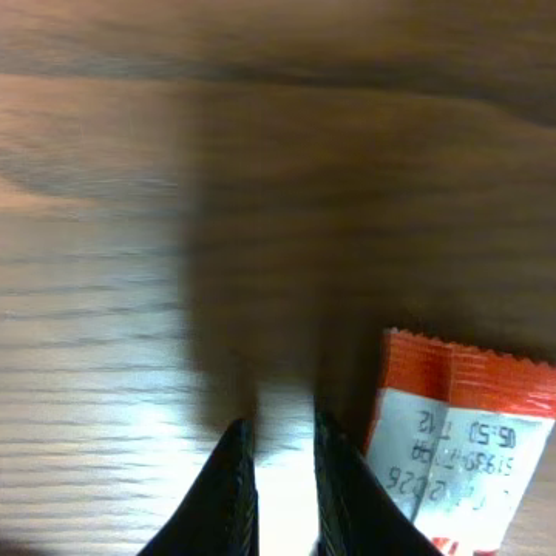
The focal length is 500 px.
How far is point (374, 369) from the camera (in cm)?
9.2
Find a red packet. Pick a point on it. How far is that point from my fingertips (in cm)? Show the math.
Where the fingertips would meet: at (270, 459), depth ≈ 9.5 cm
Red packet: at (470, 402), depth ≈ 8.6 cm
Forward = object depth − fingertip depth = 8.6 − 9.5 = -0.9 cm
Right of the fingertips ≈ 3.4 cm
Down from the fingertips ≈ -1.3 cm
Straight-line distance = √(forward² + right² + down²) = √((-0.9)² + 3.4² + (-1.3)²) = 3.7 cm
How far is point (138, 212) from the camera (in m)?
0.089
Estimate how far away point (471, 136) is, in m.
0.080
